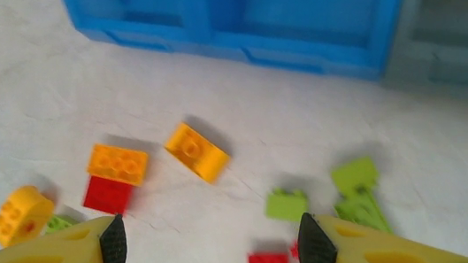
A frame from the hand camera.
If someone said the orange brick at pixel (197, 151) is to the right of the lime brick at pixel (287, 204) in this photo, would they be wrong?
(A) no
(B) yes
B

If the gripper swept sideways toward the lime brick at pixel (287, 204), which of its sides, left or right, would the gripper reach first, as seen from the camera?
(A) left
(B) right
A

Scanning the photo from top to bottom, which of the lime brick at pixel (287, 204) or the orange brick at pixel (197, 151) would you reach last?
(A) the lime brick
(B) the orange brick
A

